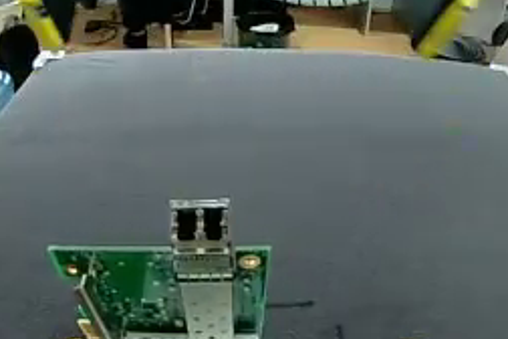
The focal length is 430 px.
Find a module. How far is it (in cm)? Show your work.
Pixel: (172, 315)
Endpoints: (79, 304), (265, 304)
Apparent size = 265 - 79 = 186 px
Physical size: about 5.9 cm
Depth = focal length * physical size / apparent size = 430 * 5.9 / 186 = 13.6 cm
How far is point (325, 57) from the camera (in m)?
0.523
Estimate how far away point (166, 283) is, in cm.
12.4
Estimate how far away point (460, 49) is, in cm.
143.1
